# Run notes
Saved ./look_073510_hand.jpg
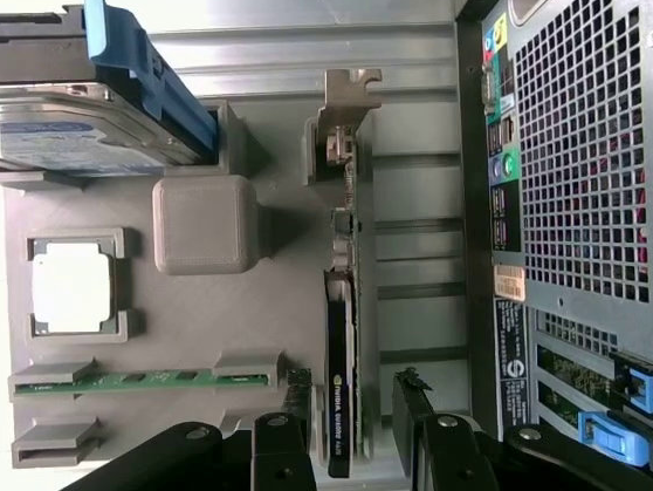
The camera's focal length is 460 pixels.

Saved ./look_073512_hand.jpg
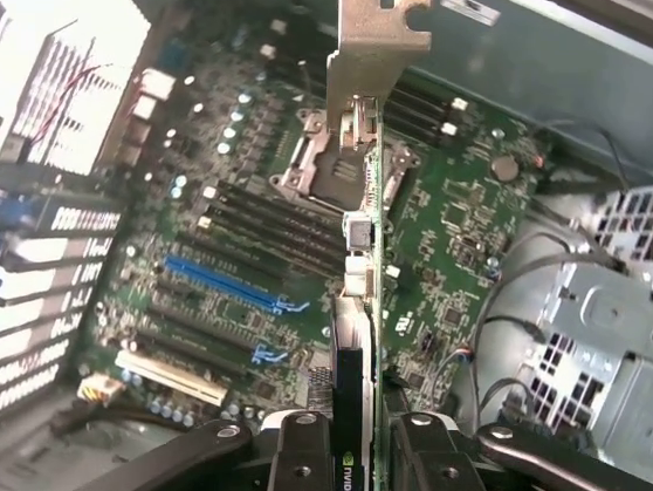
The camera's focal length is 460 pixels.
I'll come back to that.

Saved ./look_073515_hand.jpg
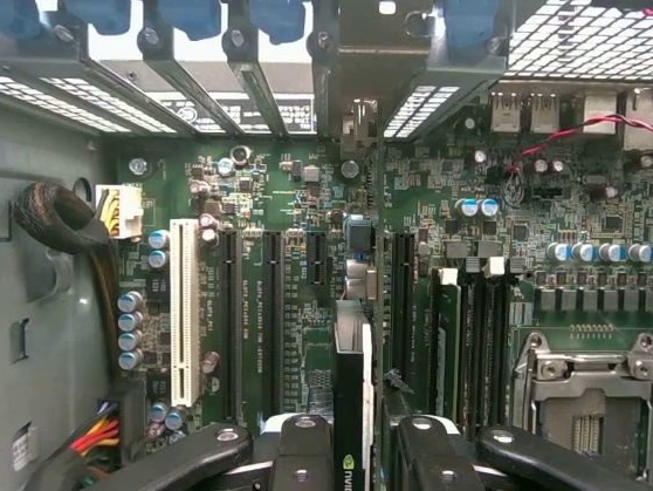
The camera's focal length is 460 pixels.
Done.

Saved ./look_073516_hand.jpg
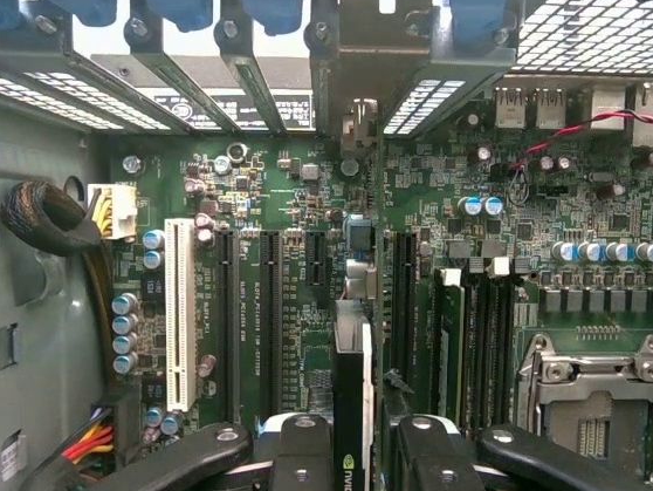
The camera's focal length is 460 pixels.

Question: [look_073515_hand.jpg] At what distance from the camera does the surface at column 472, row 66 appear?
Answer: 0.110 metres

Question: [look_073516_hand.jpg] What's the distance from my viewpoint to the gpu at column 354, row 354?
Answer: 0.125 metres

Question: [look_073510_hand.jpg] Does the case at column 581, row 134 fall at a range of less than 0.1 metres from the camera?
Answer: no

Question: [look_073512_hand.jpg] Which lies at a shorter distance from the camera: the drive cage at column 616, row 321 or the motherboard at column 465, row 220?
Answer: the drive cage

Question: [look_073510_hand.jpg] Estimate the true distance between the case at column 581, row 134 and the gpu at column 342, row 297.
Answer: 0.115 metres

